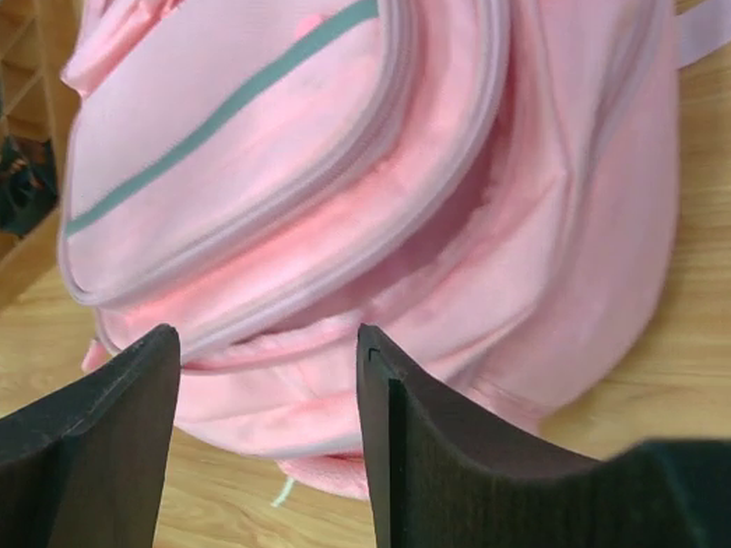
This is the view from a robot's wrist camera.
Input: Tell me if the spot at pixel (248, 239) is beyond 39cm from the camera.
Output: no
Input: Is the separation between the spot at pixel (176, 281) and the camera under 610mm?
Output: yes
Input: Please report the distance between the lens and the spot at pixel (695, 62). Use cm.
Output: Close to 30.1cm.
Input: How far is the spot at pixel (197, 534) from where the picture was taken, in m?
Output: Around 0.436m.
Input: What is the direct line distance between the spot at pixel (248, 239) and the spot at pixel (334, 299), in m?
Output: About 0.041m.
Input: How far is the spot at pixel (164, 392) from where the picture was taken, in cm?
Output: Looks like 12.3cm.
